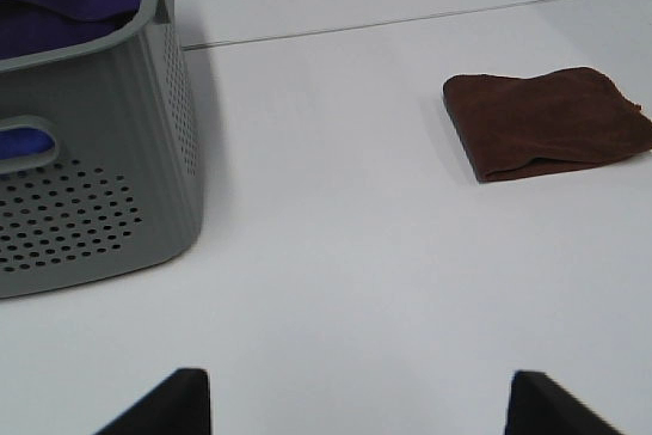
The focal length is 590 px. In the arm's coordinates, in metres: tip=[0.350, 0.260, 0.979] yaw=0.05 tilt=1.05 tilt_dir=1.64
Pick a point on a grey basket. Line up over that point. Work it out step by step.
Grey basket: at (102, 176)
Going straight down, the gripper lands: below the picture
Offset right in the picture ≈ -0.165 m
Offset up in the picture ≈ 0.228 m
Picture right, in the arm's axes = (cos(yaw), sin(yaw)) = (cos(0.05), sin(0.05)) = (0.999, 0.050)
Picture up, in the arm's axes = (-sin(yaw), cos(yaw)) = (-0.050, 0.999)
Move = offset right × picture right + offset up × picture up = -0.165 × (0.999, 0.050) + 0.228 × (-0.050, 0.999) = (-0.176, 0.220) m
New position = tip + move = (0.350, 0.260) + (-0.176, 0.220) = (0.174, 0.480) m
Length of the move = √((-0.176)² + 0.220²) = 0.282 m
Lined up before the move (within 0.02 m)? 0.282 ≥ 0.02, so no
